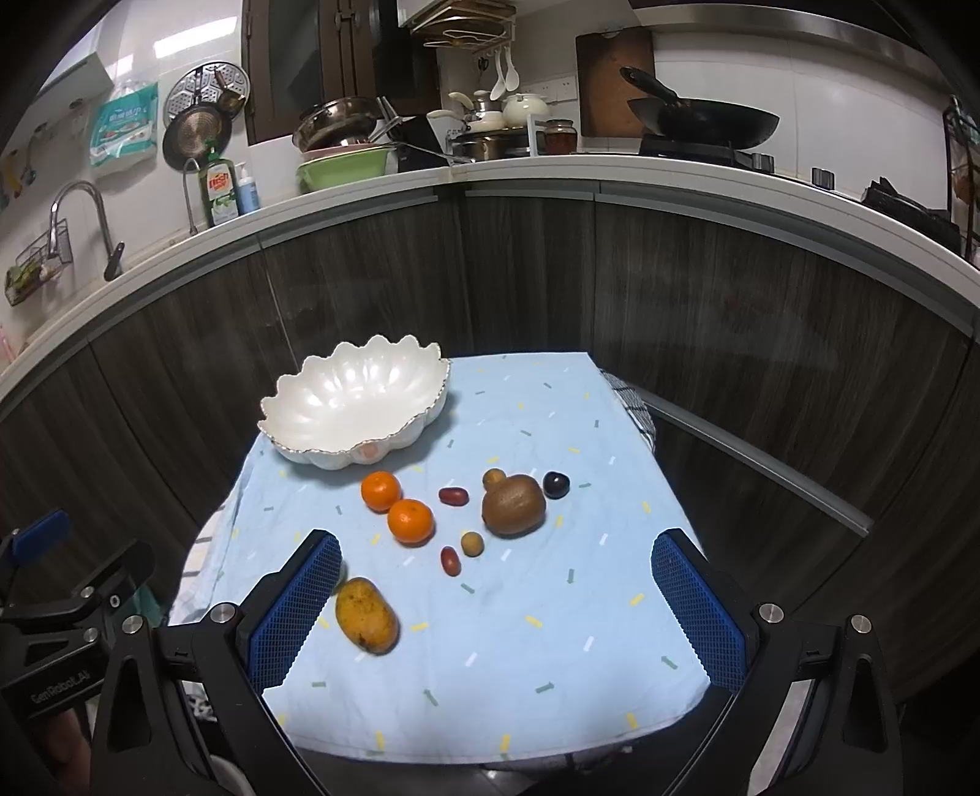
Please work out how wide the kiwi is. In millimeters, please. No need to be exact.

64 millimeters

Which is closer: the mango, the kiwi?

The mango

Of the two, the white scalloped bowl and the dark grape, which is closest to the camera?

The dark grape

